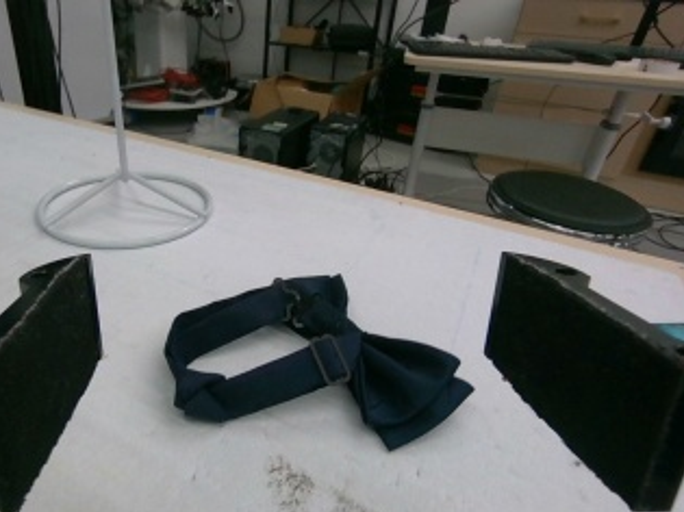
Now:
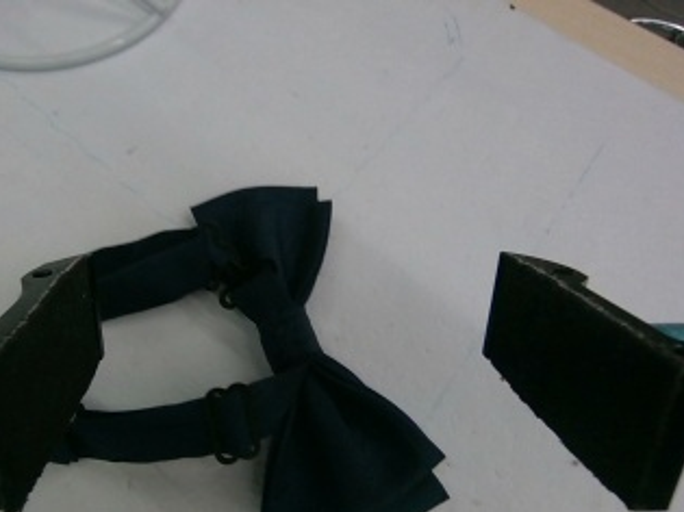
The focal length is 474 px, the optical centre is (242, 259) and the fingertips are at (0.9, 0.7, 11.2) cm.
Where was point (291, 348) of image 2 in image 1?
[347, 331]
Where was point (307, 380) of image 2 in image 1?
[363, 344]
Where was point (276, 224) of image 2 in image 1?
[315, 284]
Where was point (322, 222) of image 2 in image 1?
[339, 284]
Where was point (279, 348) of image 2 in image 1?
[340, 331]
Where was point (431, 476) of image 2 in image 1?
[455, 378]
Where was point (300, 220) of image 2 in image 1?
[326, 283]
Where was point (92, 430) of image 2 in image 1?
[233, 388]
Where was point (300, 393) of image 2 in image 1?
[362, 350]
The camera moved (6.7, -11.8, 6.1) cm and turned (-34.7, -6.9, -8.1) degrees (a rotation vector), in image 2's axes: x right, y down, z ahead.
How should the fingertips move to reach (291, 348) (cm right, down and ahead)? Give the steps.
Match in image 1: (347, 331)
Lens distortion: small
Corrected for the turn = (347, 331) rotated by (34.7, 6.9, 8.1) degrees = (433, 47)
Shift in y = 47 - 348 = -301 px
Pixels from centre = 47 - 259 = -212 px
Depth = (focal length · move down - pixels from centre · move ahead) / shift = (474 · (-11.8) - (-212) · 6.1) / (-301) = (-5593.2 - (-1293.2)) / (-301) = -4300 / (-301) = 14.3 cm
Right of the camera = (x - centre x) · depth / focal length = (291 - 242) · 14.3 / 474 = 1.5 cm
Down from the camera = (y - centre y) · depth / focal length = (348 - 259) · 14.3 / 474 = 2.7 cm
From the fingertips = (right, down, depth) - fingertips = (1.5, 2.7, 14.3) - (0.9, 0.7, 11.2) = (0.6, 2.0, 3.1) cm
Between the fingers? no
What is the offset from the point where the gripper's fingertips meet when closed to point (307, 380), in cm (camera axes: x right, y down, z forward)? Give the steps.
Match in image 1: (363, 344)
Lens distortion: small
Corrected for the turn = (363, 344) rotated by (34.7, 6.9, 8.1) degrees = (446, 65)
Shift in y = 65 - 380 = -315 px
Pixels from centre = 65 - 259 = -194 px
Depth = (focal length · move down - pixels from centre · move ahead) / shift = (474 · (-11.8) - (-194) · 6.1) / (-315) = (-5593.2 - (-1183.4)) / (-315) = -4409.8 / (-315) = 14.0 cm
Right of the camera = (x - centre x) · depth / focal length = (307 - 242) · 14.0 / 474 = 1.9 cm
Down from the camera = (y - centre y) · depth / focal length = (380 - 259) · 14.0 / 474 = 3.6 cm
From the fingertips = (right, down, depth) - fingertips = (1.9, 3.6, 14.0) - (0.9, 0.7, 11.2) = (1.0, 2.9, 2.8) cm
Between the fingers? no
